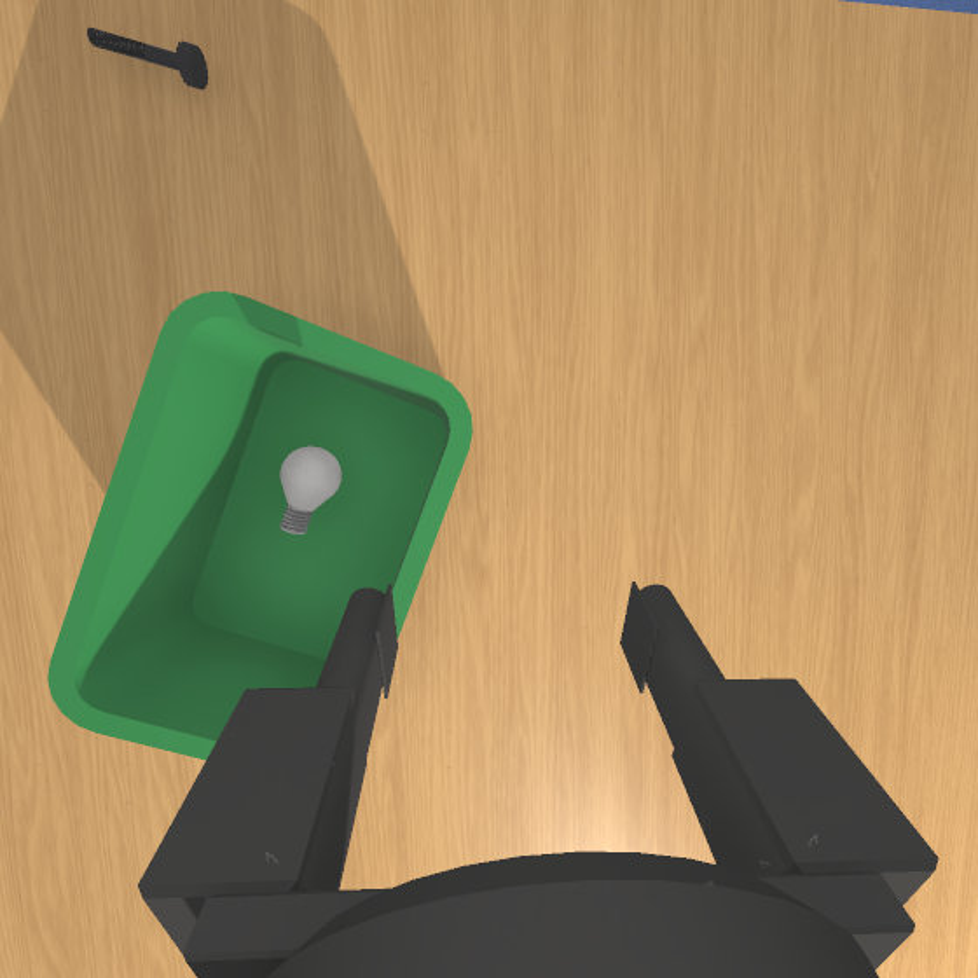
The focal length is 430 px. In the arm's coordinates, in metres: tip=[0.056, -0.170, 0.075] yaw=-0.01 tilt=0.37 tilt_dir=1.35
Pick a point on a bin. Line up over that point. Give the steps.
Bin: at (213, 509)
Going straight down, the gripper lands at: (475, 533)
Error right in the picture ≈ -0.121 m
Error up in the picture ≈ 0.017 m
Picture right, in the arm's axes = (cos(yaw), sin(yaw)) = (cos(-0.01), sin(-0.01)) = (1.000, -0.010)
Picture up, in the arm's axes = (-sin(yaw), cos(yaw)) = (0.010, 1.000)
Move = error right × picture right + error up × picture up = -0.121 × (1.000, -0.010) + 0.017 × (0.010, 1.000) = (-0.121, 0.018) m
Target = tip + move = (0.056, -0.170) + (-0.121, 0.018) = (-0.065, -0.152) m
Length of the move = √((-0.121)² + 0.018²) = 0.122 m
Lined up before moving (within 0.02 m)? 0.122 ≥ 0.02, so no
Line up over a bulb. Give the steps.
Bulb: at (308, 484)
Going straight down, the gripper lands at: (475, 533)
Error right in the picture ≈ -0.075 m
Error up in the picture ≈ 0.028 m
Picture right, in the arm's axes = (cos(yaw), sin(yaw)) = (cos(-0.01), sin(-0.01)) = (1.000, -0.010)
Picture up, in the arm's axes = (-sin(yaw), cos(yaw)) = (0.010, 1.000)
Move = error right × picture right + error up × picture up = -0.075 × (1.000, -0.010) + 0.028 × (0.010, 1.000) = (-0.075, 0.029) m
Target = tip + move = (0.056, -0.170) + (-0.075, 0.029) = (-0.019, -0.141) m
Length of the move = √((-0.075)² + 0.029²) = 0.080 m
Lined up before moving (within 0.02 m)? 0.080 ≥ 0.02, so no
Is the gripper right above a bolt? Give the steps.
Bolt: at (145, 53)
Going straight down, the gripper lands at: (475, 533)
Error right in the picture ≈ -0.140 m
Error up in the picture ≈ 0.209 m
Picture right, in the arm's axes = (cos(yaw), sin(yaw)) = (cos(-0.01), sin(-0.01)) = (1.000, -0.010)
Picture up, in the arm's axes = (-sin(yaw), cos(yaw)) = (0.010, 1.000)
Move = error right × picture right + error up × picture up = -0.140 × (1.000, -0.010) + 0.209 × (0.010, 1.000) = (-0.138, 0.210) m
Target = tip + move = (0.056, -0.170) + (-0.138, 0.210) = (-0.082, 0.040) m
Length of the move = √((-0.138)² + 0.210²) = 0.251 m
Lined up (within 0.02 m)? 0.251 ≥ 0.02, so no
